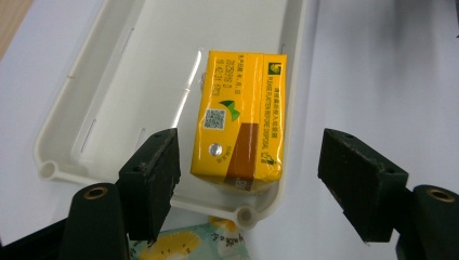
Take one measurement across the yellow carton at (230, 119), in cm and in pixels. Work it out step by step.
Actual size ≈ 4.0 cm
Edge pixels: (198, 118), (284, 123)
Apparent size = √((284 − 198)² + (123 − 118)²) = 86 px
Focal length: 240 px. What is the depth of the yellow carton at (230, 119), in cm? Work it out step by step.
Distance = focal length × actual size ÷ apparent size = 240 × 4.0 ÷ 86 = 11.2 cm
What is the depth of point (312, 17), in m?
0.25
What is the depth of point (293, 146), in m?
0.21
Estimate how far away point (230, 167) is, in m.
0.10
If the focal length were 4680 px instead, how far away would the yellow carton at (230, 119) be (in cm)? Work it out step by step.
Distance = focal length × actual size ÷ apparent size = 4680 × 4.0 ÷ 86 = 217.7 cm
